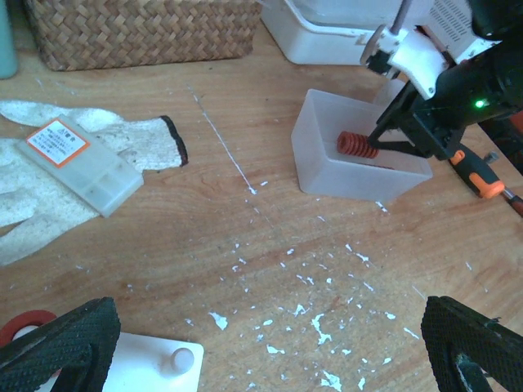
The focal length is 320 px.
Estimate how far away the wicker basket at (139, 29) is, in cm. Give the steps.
Real size ≈ 25.2 cm
Edge pixels: (33, 35), (253, 35)
Size in pixels = 253 − 33 = 220 px
Depth = focal length × real size ÷ size in pixels = 320 × 25.2 ÷ 220 = 36.7 cm
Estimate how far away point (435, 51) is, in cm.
30.3
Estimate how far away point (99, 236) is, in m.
0.27
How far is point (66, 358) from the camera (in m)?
0.07
